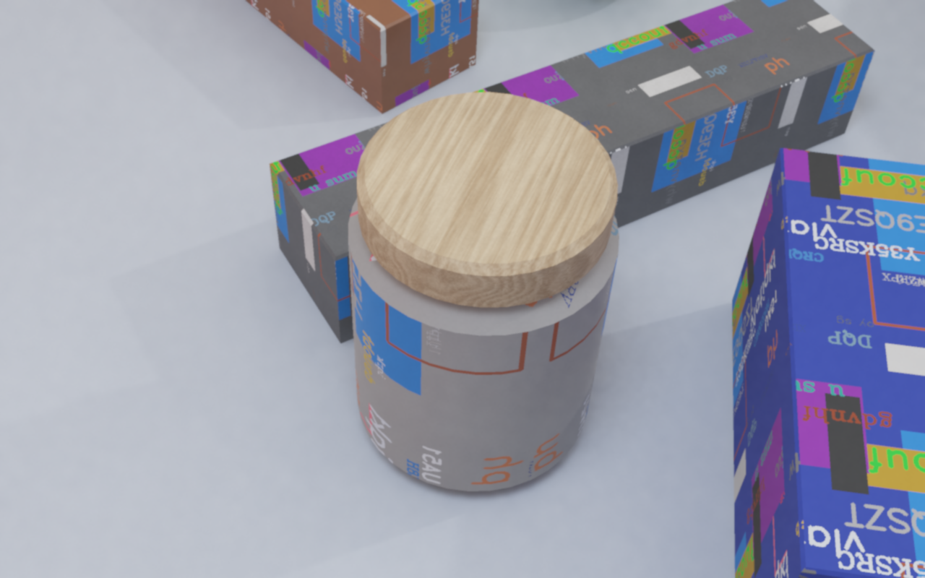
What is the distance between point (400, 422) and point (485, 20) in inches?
8.60

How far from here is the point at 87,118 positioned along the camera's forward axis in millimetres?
439

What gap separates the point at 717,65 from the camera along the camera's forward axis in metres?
0.408

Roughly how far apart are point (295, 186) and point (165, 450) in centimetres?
8.6

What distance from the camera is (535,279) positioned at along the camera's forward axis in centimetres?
27.5

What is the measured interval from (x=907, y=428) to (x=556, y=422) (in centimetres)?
8.9

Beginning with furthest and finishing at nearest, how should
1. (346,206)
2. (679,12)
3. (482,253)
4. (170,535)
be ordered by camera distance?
(679,12) > (346,206) > (170,535) > (482,253)

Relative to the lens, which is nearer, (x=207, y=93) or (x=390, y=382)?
(x=390, y=382)

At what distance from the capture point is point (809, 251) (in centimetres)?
31.4

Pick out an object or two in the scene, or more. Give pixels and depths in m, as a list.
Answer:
- jar [480,287]: 0.274 m

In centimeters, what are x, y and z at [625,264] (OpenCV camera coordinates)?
(5.4, -0.8, 40.1)

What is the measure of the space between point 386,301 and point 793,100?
0.192 meters

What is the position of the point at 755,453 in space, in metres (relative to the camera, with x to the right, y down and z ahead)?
(0.078, 0.044, 0.320)

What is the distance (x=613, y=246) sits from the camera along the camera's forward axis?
0.987 feet

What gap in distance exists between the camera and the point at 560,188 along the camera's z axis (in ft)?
0.942

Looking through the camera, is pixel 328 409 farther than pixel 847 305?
Yes

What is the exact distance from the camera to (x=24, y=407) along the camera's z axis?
0.356 m

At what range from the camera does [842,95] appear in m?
0.427
